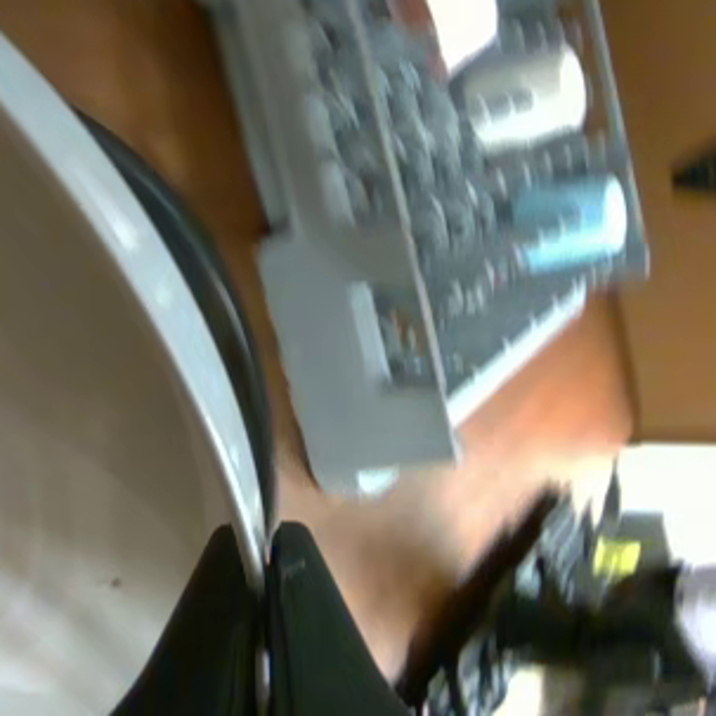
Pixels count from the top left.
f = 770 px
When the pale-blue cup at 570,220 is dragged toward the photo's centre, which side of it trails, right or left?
right
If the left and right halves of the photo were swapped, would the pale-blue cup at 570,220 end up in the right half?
no
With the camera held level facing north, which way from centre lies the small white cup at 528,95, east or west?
east
